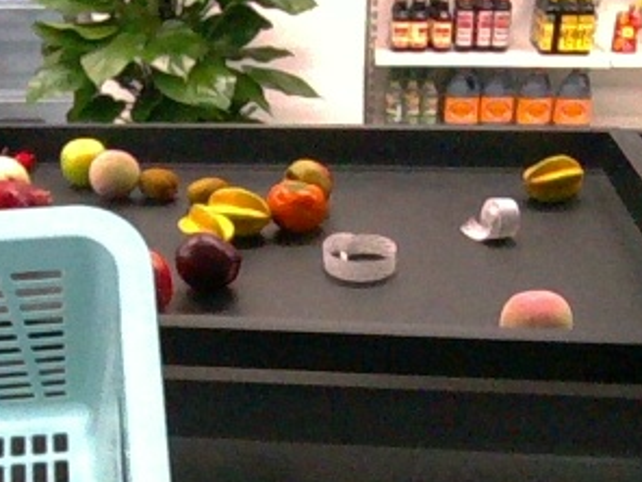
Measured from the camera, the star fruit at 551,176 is 136.1 cm away.
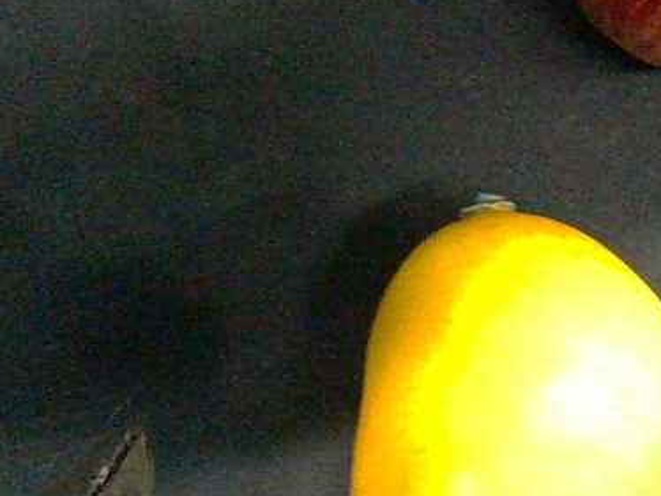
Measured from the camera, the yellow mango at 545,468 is 8.6 cm away.
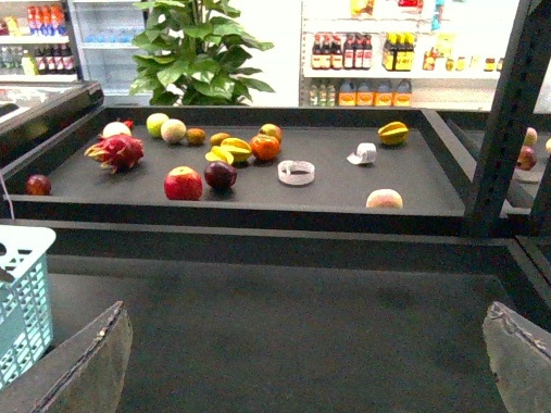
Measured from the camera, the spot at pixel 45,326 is 62.5 cm away.
